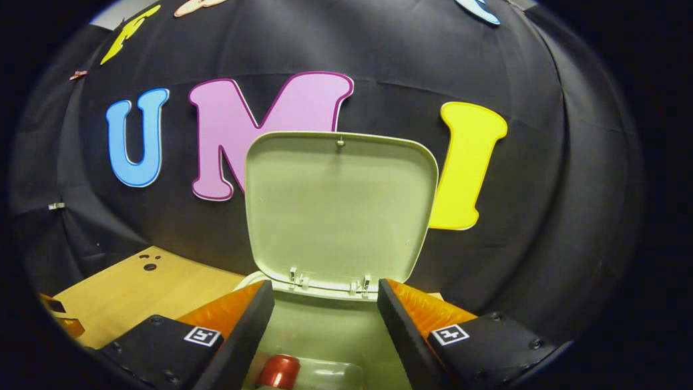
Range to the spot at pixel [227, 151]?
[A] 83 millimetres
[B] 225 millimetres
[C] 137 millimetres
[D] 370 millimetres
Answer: D
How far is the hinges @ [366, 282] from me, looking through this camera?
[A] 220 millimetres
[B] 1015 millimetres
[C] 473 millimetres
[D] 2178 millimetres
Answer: A
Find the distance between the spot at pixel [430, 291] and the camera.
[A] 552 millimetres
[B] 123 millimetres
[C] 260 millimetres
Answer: A
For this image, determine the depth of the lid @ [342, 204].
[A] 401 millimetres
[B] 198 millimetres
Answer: B
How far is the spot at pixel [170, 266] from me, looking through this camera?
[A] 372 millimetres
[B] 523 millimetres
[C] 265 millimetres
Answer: B
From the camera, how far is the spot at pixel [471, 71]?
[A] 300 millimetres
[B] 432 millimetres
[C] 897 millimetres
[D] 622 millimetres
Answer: A
